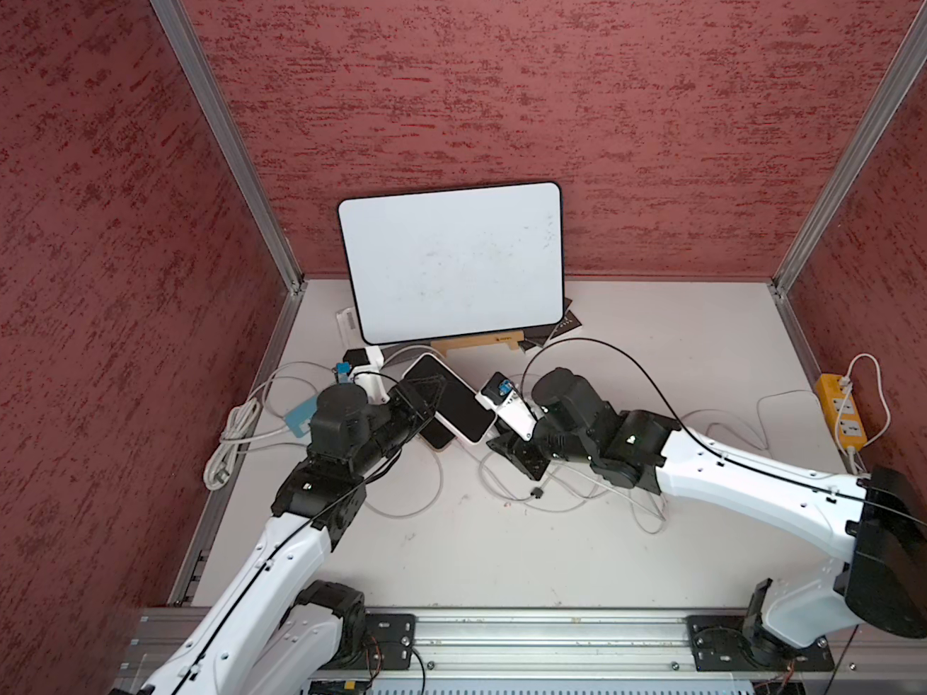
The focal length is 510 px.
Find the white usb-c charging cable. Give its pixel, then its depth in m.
(439, 466), 0.935 m
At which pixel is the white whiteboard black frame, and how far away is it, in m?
(439, 262), 0.992 m
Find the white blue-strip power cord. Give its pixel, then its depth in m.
(245, 412), 0.999 m
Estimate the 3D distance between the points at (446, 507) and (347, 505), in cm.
34.3
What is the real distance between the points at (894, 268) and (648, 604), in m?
0.723
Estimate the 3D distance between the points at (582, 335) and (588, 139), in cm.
40.5
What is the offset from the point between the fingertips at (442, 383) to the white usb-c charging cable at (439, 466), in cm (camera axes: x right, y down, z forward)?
-2.8, 16.8, 15.8
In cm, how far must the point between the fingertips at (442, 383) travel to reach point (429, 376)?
2.6
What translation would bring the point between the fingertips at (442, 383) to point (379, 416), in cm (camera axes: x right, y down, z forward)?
-6.8, 3.1, -10.3
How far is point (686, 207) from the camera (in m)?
1.112
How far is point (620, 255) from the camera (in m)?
1.220
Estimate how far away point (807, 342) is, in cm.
118.7
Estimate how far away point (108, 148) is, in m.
0.701
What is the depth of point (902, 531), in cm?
47.3
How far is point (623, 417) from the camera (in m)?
0.619
